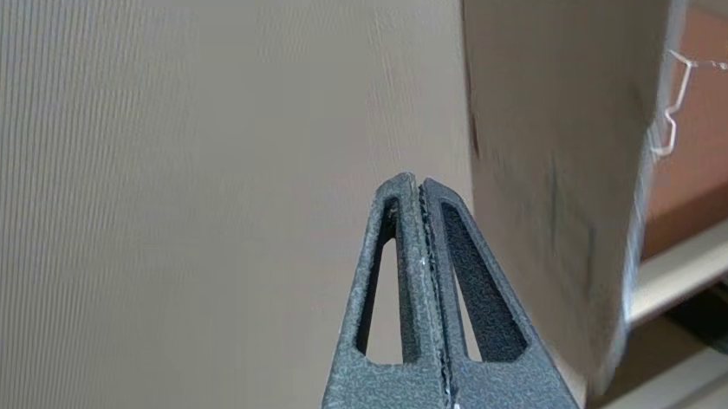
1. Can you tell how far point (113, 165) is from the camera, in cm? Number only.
17.6
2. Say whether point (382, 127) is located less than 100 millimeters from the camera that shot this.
No
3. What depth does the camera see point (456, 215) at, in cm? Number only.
10.9
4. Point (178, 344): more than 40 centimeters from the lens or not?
No
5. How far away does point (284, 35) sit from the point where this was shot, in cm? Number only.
18.0
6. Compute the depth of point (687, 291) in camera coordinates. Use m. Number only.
0.670
